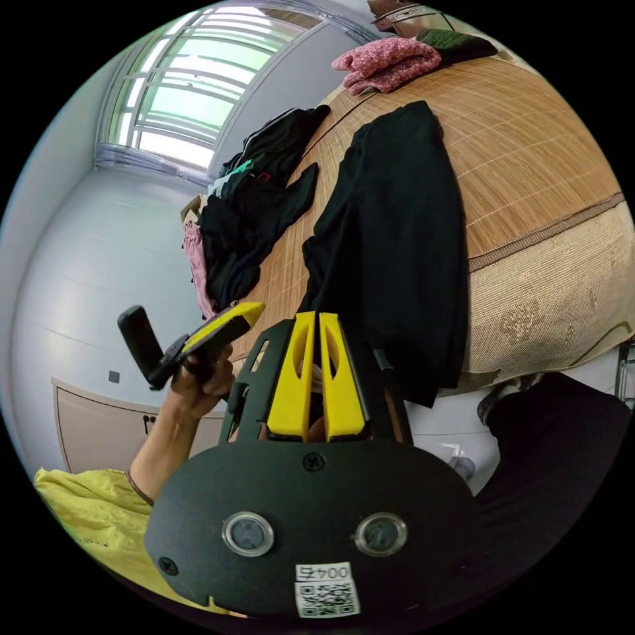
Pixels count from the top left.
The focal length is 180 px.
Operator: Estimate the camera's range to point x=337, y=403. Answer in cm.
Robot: About 6.8 centimetres
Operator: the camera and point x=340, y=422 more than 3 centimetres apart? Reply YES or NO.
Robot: YES
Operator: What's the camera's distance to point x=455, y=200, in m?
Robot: About 0.137 metres
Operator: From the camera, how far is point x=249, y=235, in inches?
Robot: About 23.6 inches
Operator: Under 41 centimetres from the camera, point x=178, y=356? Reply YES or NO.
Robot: YES
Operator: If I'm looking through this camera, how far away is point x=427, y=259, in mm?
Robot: About 162 millimetres
